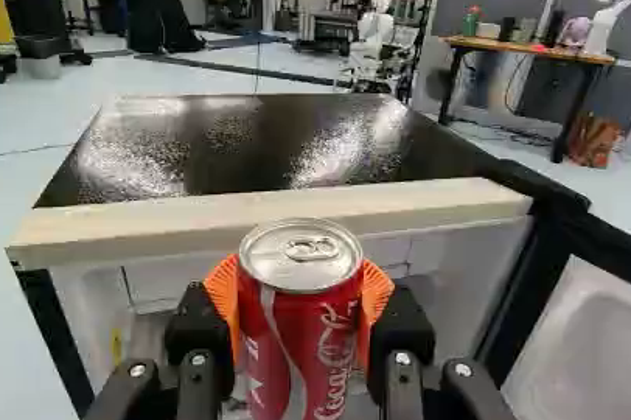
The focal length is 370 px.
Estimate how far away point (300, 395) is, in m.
0.173
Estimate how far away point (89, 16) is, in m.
6.516
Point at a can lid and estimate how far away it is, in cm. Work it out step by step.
Position in the image: (300, 254)
Edge pixels: (238, 255), (361, 255)
Apparent size = 361 - 238 = 123 px
Actual size ≈ 5.2 cm
Depth = focal length * actual size / apparent size = 370 * 5.2 / 123 = 15.6 cm
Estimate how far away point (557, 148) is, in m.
2.755
